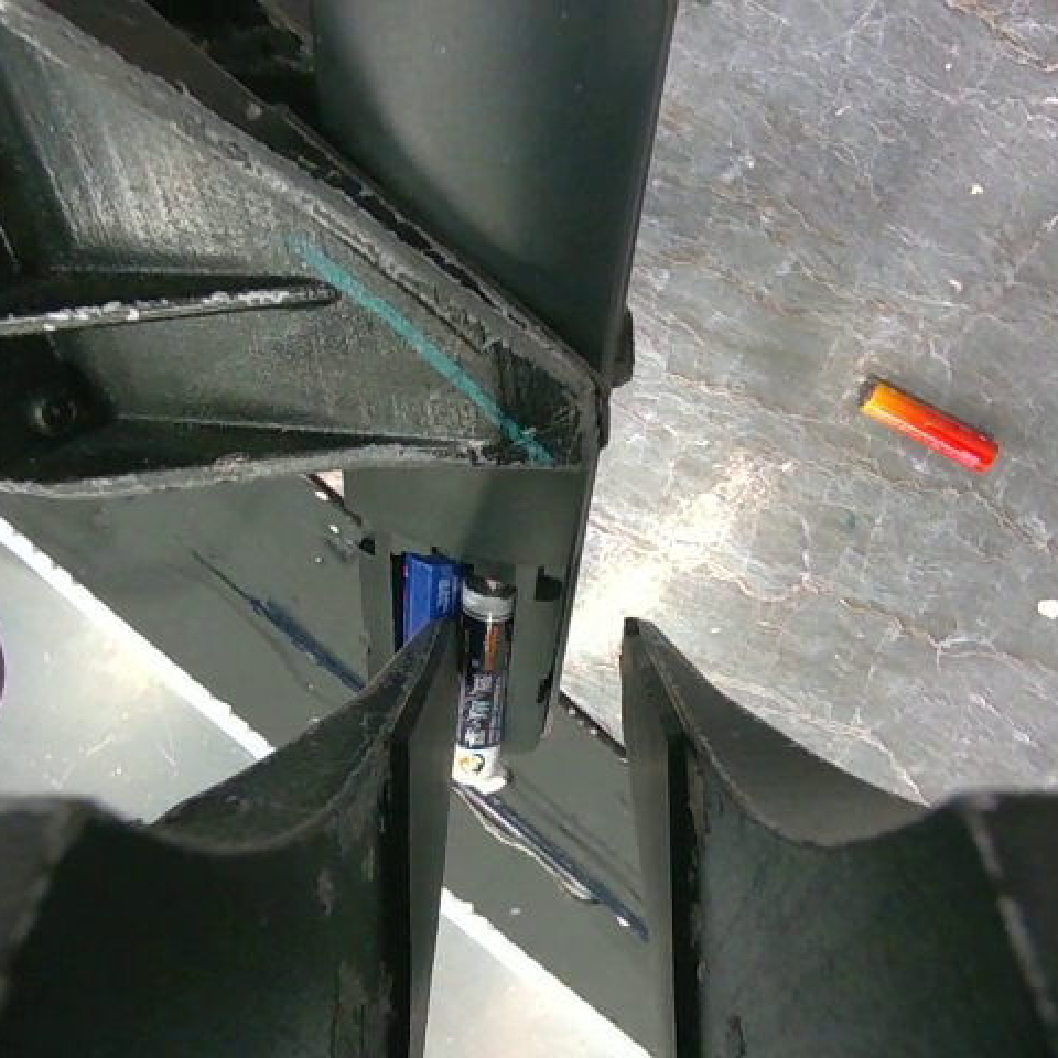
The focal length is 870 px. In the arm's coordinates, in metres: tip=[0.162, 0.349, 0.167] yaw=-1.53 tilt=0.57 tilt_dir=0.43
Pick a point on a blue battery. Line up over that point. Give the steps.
Blue battery: pixel (433, 578)
Going straight down, the gripper lands at: (536, 635)
Error right in the picture ≈ -0.014 m
Error up in the picture ≈ 0.014 m
Picture right, in the arm's axes = (cos(yaw), sin(yaw)) = (cos(-1.53), sin(-1.53)) = (0.041, -0.999)
Picture up, in the arm's axes = (-sin(yaw), cos(yaw)) = (0.999, 0.041)
Move = error right × picture right + error up × picture up = -0.014 × (0.041, -0.999) + 0.014 × (0.999, 0.041) = (0.013, 0.015) m
New position = tip + move = (0.162, 0.349) + (0.013, 0.015) = (0.175, 0.364) m
Length of the move = √(0.013² + 0.015²) = 0.01985 m
Lined up before the move (within 0.02 m)? 0.01985 < 0.02, so yes
